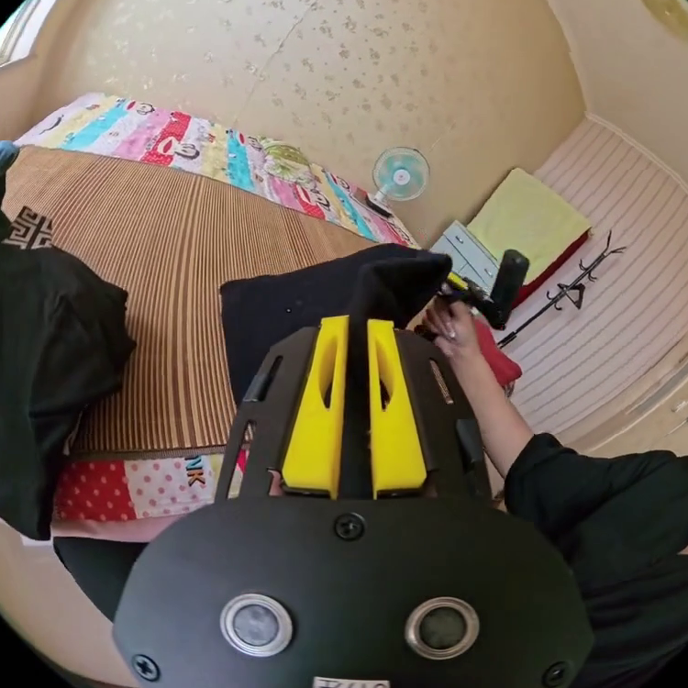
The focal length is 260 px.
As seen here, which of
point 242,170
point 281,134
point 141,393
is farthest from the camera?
point 281,134

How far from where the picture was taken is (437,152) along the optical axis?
6.721 feet

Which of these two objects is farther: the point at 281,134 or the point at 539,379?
the point at 539,379

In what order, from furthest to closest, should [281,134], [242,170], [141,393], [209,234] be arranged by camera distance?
[281,134] → [242,170] → [209,234] → [141,393]

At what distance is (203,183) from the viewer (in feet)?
2.717

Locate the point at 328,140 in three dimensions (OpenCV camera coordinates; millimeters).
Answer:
(-154, -1671, 1731)

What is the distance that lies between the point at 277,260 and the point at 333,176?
166.5 cm

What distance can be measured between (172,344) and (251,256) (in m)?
0.421

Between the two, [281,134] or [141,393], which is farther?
[281,134]

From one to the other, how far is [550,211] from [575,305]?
1132 mm

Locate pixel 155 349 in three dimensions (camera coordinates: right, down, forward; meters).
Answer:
(-0.360, 0.017, 0.421)

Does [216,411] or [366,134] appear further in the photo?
[366,134]

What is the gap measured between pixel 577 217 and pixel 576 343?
148.6cm

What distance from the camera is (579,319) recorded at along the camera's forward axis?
2273 millimetres

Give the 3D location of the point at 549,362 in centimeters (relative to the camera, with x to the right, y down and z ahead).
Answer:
(252.6, 28.0, 257.8)

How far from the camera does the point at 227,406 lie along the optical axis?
0.453 metres

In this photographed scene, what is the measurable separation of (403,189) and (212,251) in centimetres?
184.6

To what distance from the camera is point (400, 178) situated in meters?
1.837

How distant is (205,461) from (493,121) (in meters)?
3.431

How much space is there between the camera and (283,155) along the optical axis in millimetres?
1449

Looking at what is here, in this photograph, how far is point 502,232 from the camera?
2604 mm

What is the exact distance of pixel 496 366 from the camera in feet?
3.255

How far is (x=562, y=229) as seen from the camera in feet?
6.772
